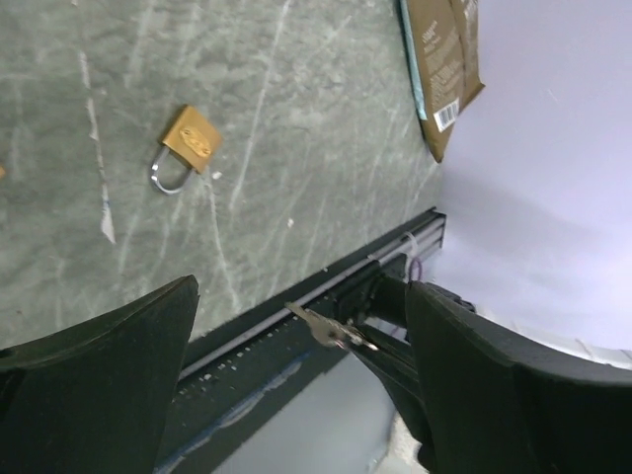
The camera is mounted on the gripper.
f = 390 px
The maximum extent of the smaller brass padlock at [192, 138] is roughly 2.2 in.
For the smaller brass padlock at [192, 138], the width is 1.3 in.
